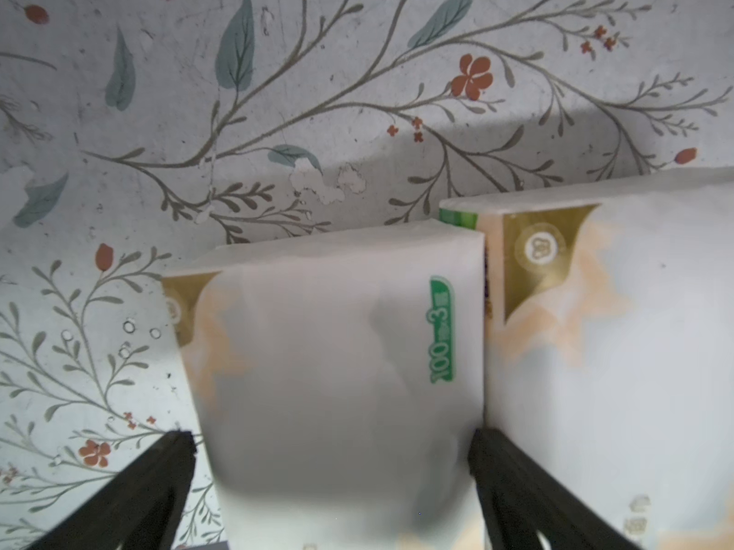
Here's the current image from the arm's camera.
The camera's distance to the surface at 444,244 comes out to 8cm.
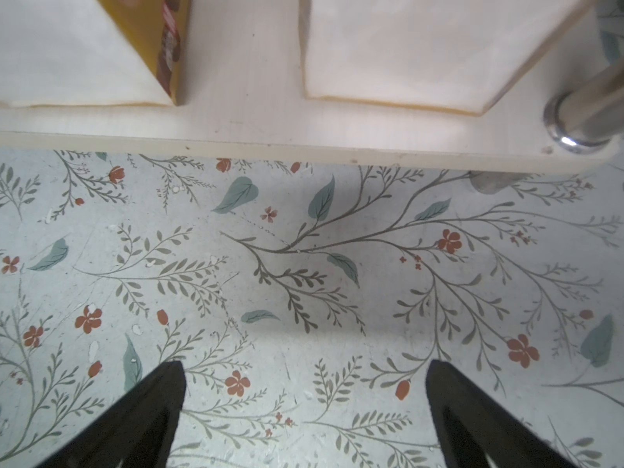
The camera's distance to the surface at 504,242 comes out to 19cm.
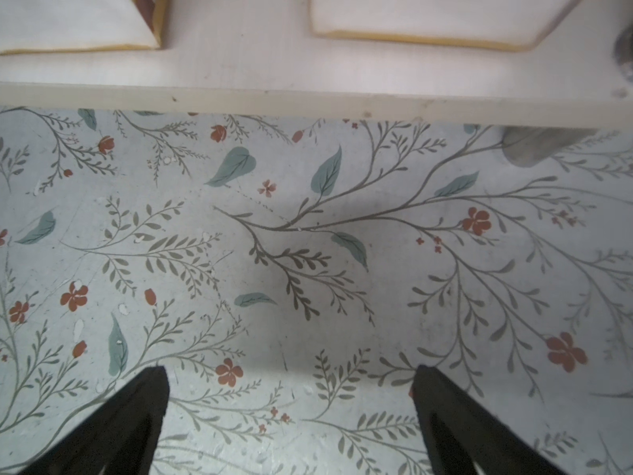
The camera's distance to the surface at 60,69 comes out to 10cm.
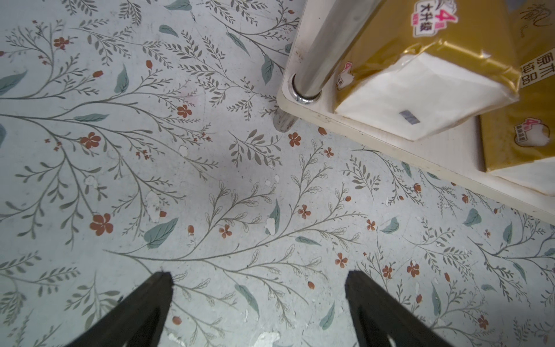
The camera's distance to the surface at 402,282 comes out to 21cm.
